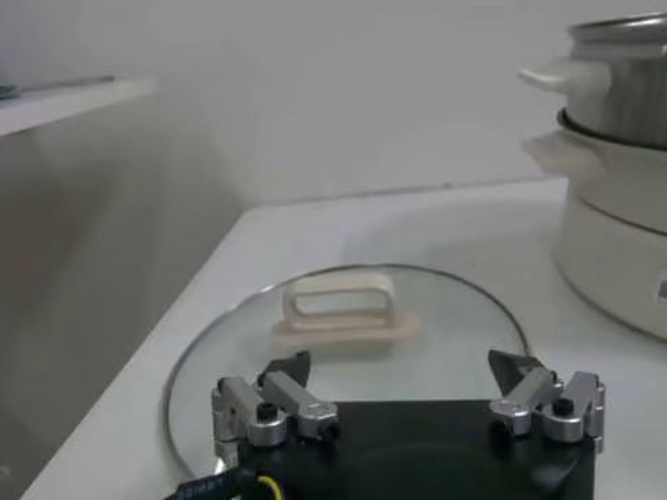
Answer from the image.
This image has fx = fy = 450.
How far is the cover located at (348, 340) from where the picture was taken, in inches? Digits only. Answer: 14.8
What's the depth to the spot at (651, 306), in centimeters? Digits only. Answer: 30.0
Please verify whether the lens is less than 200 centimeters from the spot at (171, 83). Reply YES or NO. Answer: YES.
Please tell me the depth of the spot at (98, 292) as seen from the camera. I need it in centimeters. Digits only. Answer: 84.7
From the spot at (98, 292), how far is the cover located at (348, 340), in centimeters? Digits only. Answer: 64.1
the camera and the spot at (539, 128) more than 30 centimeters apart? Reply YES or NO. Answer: YES.
